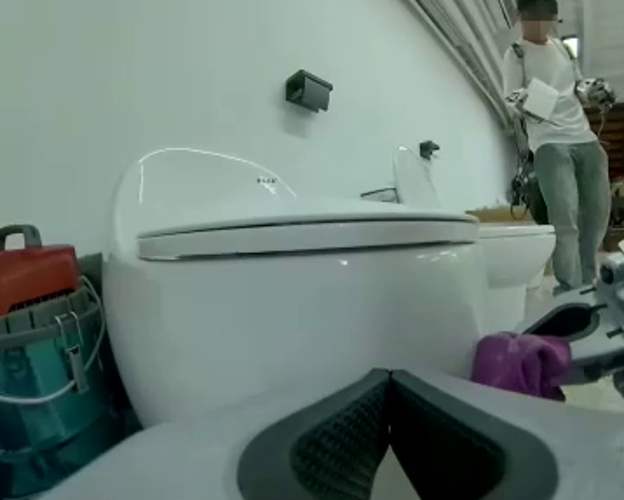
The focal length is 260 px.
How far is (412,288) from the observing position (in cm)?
15.4

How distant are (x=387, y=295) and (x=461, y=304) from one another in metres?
0.062

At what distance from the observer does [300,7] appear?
105.5cm

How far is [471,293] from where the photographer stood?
0.172 m

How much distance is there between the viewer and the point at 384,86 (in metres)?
1.479

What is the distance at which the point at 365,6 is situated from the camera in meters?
1.362

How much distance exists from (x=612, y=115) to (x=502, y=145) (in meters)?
2.459

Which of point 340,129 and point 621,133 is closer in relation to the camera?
point 340,129

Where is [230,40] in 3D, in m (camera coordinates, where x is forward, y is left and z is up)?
(0.875, 0.355, 0.782)

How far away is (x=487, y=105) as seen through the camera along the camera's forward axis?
3.216 meters

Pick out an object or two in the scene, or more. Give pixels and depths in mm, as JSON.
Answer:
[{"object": "bowl", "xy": [304, 291], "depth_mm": 153}, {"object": "cloth", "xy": [520, 361], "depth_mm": 135}]

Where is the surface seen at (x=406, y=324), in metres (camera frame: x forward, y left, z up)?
(0.152, -0.057, -0.047)

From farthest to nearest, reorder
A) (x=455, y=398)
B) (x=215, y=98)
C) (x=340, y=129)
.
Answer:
(x=340, y=129) > (x=215, y=98) > (x=455, y=398)

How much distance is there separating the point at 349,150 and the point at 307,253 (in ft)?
4.100

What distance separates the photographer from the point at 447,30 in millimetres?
2033

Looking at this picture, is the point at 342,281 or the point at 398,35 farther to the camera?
the point at 398,35

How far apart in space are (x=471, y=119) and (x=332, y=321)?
3.521 metres

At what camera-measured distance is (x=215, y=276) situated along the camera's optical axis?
0.552ft
